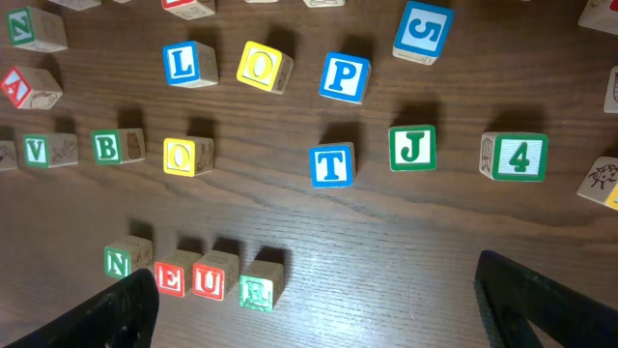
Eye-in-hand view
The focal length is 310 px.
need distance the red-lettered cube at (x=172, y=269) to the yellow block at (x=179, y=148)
110 millimetres
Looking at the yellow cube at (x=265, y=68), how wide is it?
38 millimetres
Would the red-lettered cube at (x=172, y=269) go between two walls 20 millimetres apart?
nope
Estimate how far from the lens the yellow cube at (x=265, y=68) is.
229 millimetres
